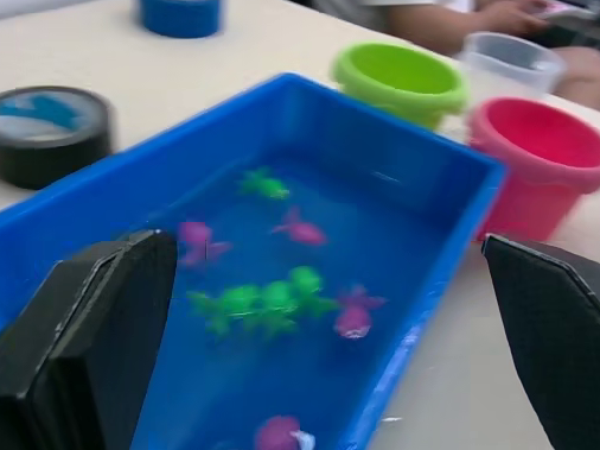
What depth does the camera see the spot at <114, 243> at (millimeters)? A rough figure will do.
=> 82
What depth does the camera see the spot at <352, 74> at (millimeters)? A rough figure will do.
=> 389
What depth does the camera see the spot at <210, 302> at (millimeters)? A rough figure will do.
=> 275
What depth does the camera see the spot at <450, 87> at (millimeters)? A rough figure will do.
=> 428
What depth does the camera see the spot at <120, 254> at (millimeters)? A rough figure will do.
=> 78
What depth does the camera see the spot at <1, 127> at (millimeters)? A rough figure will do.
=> 360
